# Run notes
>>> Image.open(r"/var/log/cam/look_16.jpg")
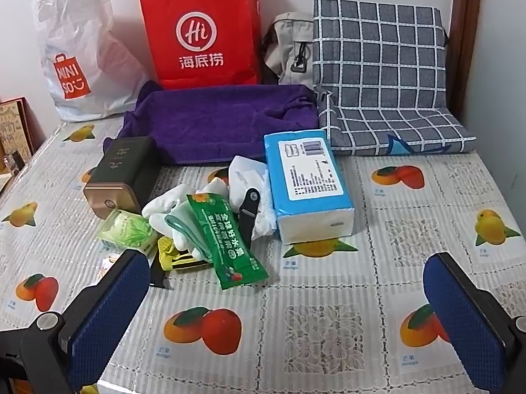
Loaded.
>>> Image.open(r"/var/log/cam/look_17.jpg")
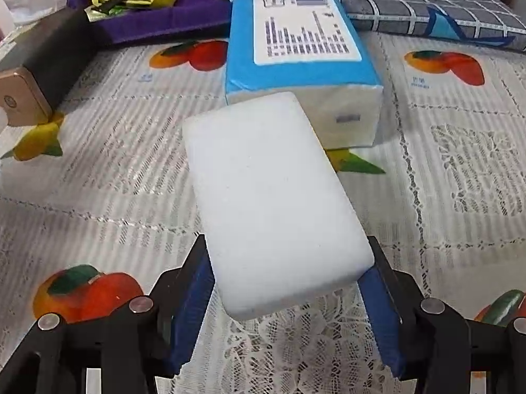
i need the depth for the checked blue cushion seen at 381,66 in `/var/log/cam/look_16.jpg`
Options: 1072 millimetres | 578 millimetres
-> 578 millimetres
